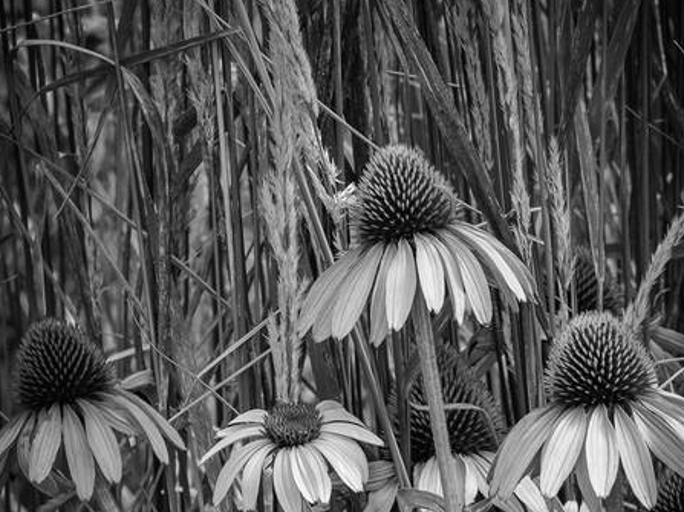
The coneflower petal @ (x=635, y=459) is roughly 0.9 centimeters across.
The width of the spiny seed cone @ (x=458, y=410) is 3.4 centimeters.
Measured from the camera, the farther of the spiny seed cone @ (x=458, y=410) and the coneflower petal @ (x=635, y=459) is the spiny seed cone.
